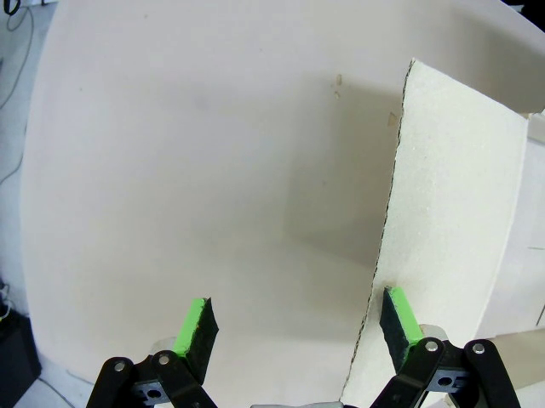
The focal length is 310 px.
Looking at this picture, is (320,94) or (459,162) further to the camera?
(320,94)

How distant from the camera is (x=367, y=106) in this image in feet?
0.841

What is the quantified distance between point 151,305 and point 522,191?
16.93 inches

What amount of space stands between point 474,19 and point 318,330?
0.375m

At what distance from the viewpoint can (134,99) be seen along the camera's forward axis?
0.849 ft

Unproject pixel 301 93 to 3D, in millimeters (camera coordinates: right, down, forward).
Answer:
(25, -100, 256)

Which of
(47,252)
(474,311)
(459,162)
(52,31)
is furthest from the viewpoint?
(47,252)

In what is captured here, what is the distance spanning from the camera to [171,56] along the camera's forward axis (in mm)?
250

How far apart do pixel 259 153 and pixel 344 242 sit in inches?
4.48

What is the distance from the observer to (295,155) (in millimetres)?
267

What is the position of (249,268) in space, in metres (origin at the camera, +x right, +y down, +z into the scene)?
(-0.021, 0.057, 0.291)

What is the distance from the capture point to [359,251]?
0.285 m

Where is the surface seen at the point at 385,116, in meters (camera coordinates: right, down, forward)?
(0.102, -0.083, 0.258)

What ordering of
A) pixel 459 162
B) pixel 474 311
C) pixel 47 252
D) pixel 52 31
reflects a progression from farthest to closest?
pixel 47 252 > pixel 52 31 > pixel 474 311 > pixel 459 162

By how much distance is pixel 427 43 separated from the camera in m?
0.240

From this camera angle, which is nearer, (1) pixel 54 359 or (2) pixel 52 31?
(2) pixel 52 31

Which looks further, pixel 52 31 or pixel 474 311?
pixel 52 31

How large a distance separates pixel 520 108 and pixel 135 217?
0.426 m

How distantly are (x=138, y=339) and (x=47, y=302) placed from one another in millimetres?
138

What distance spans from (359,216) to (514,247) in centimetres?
20.5

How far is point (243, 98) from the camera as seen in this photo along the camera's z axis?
257 mm

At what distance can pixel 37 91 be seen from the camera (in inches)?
10.04

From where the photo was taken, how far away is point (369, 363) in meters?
0.147
